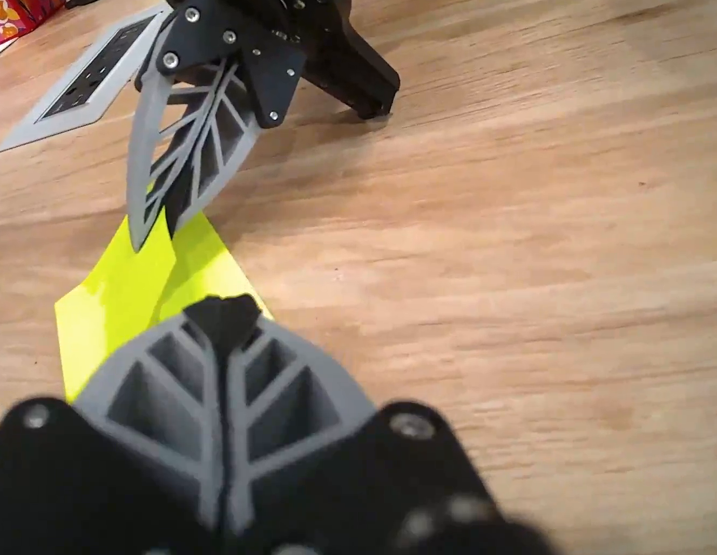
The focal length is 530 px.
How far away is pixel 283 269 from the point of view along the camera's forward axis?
19.0 cm

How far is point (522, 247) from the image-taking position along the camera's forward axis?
0.550 feet

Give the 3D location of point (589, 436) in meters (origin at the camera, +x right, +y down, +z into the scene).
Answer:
(0.052, 0.036, 0.129)

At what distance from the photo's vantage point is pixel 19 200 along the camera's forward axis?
0.962ft

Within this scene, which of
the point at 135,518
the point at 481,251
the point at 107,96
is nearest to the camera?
the point at 135,518

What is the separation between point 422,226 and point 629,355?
2.88 inches

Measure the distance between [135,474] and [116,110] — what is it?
0.34 m

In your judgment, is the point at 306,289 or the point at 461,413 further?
the point at 306,289

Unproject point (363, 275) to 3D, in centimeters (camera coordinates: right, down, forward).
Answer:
(0.3, 0.0, 17.9)

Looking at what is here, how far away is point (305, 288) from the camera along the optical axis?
0.18 m

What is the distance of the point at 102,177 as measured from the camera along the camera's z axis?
0.28 metres

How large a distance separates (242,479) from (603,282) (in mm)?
118

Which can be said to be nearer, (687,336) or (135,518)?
(135,518)

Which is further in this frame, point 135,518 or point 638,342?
point 638,342

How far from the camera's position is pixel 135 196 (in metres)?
0.17

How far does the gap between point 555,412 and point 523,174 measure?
84 millimetres

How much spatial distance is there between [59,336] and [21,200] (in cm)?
15.0

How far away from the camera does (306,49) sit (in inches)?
7.68

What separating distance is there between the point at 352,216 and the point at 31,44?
2.376 ft

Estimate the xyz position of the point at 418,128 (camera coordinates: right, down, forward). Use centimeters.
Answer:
(2.7, -6.0, 22.0)

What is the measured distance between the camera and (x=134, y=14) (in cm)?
52.1

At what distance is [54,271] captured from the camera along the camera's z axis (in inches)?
9.12

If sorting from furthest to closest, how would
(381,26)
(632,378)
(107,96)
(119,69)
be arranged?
(119,69) > (107,96) > (381,26) > (632,378)
